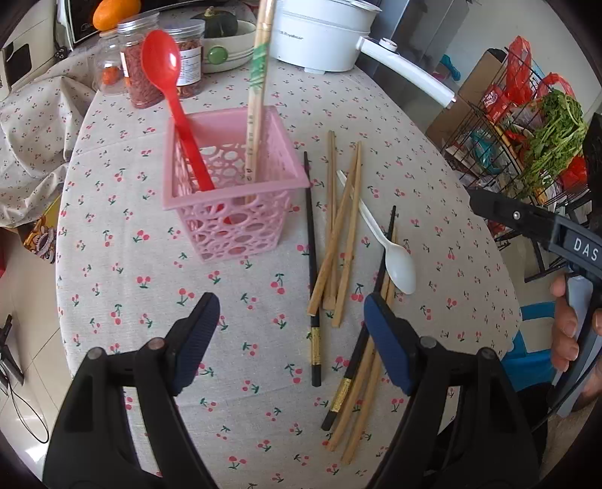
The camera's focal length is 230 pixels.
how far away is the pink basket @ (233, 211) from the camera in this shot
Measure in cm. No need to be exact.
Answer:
13 centimetres
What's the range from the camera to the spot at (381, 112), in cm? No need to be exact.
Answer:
36 centimetres
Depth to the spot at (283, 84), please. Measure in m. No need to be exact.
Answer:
0.33 metres
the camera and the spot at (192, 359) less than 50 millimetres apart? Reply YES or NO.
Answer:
NO
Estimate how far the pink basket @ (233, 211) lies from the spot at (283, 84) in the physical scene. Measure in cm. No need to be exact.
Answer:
32 centimetres
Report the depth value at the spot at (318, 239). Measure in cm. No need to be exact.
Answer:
22 centimetres
